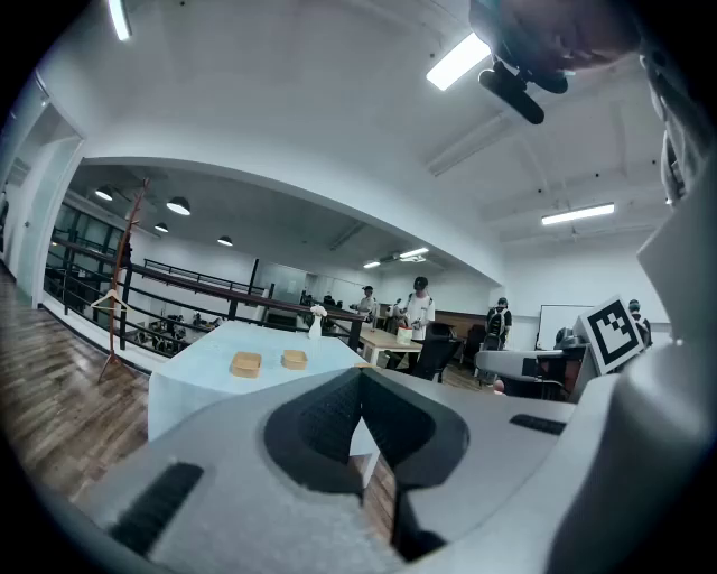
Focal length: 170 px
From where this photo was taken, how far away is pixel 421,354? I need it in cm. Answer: 135.7 centimeters.
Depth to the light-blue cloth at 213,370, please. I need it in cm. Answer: The depth is 48.1 centimeters.
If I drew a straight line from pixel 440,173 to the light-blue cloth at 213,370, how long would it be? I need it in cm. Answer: Approximately 329.6 centimeters.
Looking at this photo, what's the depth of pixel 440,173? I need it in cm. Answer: Roughly 223.1 centimeters.
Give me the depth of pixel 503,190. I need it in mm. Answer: The depth is 2221 millimeters.
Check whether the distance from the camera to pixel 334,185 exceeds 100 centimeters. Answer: Yes.
